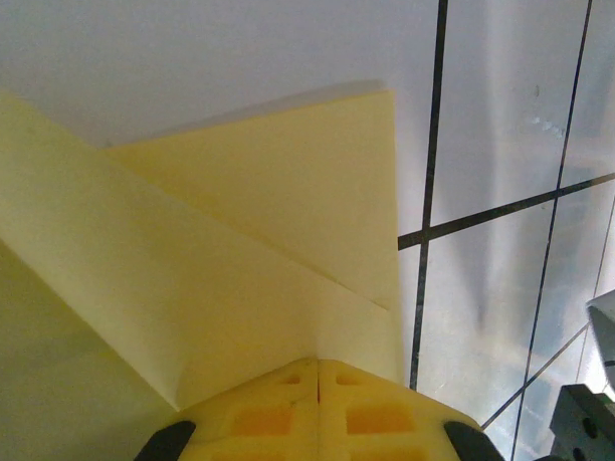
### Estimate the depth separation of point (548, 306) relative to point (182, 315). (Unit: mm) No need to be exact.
130

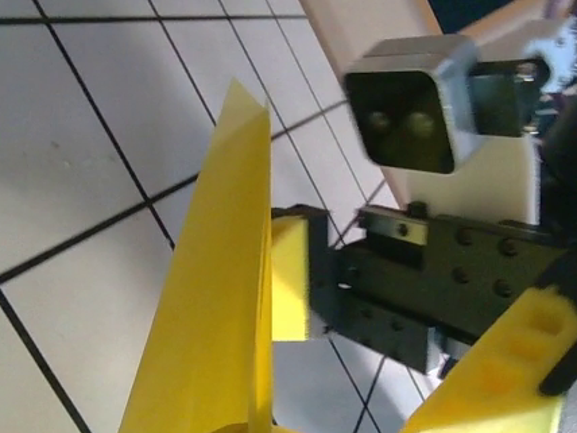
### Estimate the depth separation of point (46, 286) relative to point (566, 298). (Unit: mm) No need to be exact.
46

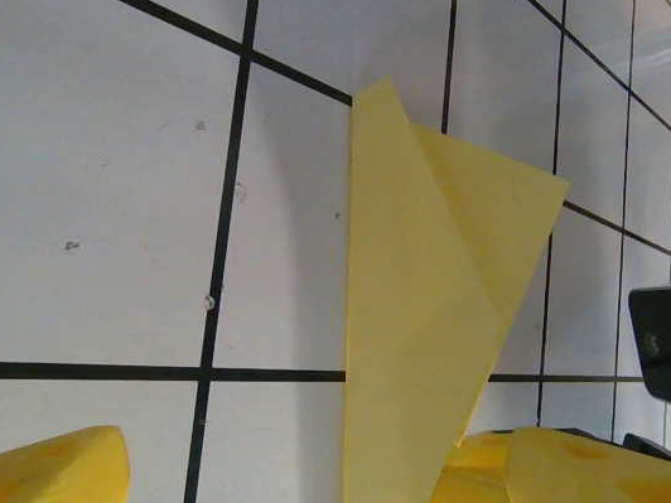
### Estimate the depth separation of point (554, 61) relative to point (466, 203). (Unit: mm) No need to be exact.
105

